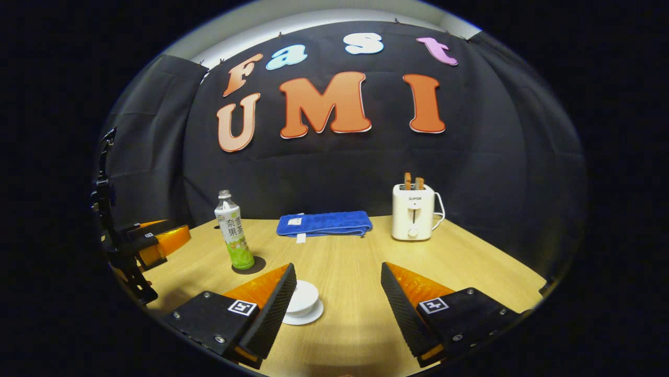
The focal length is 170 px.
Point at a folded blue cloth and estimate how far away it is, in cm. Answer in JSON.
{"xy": [324, 223], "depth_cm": 61.2}
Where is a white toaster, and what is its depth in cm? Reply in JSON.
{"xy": [414, 212], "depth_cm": 41.5}
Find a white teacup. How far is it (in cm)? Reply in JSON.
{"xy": [303, 302], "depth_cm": 16.5}
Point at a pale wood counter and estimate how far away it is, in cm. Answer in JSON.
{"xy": [355, 272], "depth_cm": 31.7}
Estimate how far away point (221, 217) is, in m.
0.285
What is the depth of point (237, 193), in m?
0.747
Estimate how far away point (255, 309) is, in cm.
6.2
